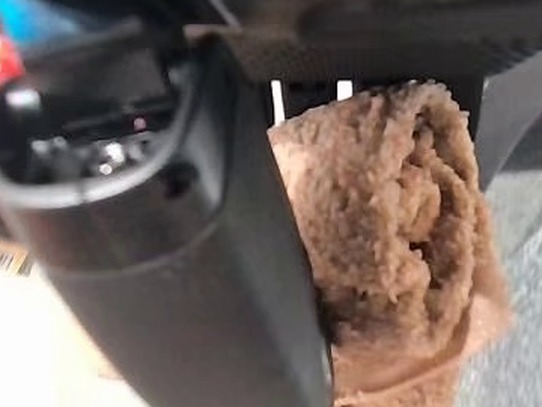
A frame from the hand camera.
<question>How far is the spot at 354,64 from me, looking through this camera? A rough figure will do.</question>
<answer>approx. 7 centimeters</answer>
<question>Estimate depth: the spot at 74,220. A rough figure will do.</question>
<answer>approx. 6 centimeters</answer>
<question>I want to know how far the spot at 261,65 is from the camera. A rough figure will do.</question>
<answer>approx. 8 centimeters</answer>
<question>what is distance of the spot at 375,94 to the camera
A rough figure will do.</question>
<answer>approx. 8 centimeters</answer>
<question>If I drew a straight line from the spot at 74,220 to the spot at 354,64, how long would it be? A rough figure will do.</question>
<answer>approx. 5 centimeters</answer>
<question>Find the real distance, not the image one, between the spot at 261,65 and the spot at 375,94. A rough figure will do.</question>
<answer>approx. 2 centimeters</answer>
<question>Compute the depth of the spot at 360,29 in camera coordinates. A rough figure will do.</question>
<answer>approx. 6 centimeters</answer>
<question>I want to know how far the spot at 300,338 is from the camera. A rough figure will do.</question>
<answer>approx. 8 centimeters</answer>
